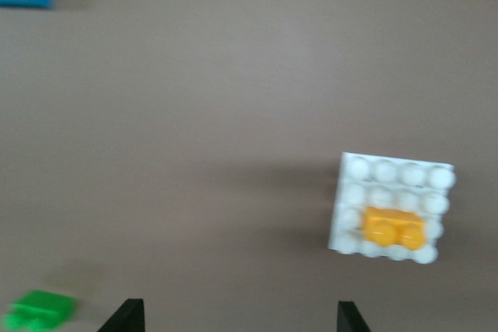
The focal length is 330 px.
Question: What's the sideways correction so the jaws line up with the yellow block seen at (387, 226)? I need it in centimeters. Roughly is fine. Just the number. Count left as positive.
Answer: -15

Question: how far forward along the tool axis is the yellow block seen at (387, 226) relative to the finger tips
I need it in centimeters. Roughly is fine. Just the number.
Answer: 20

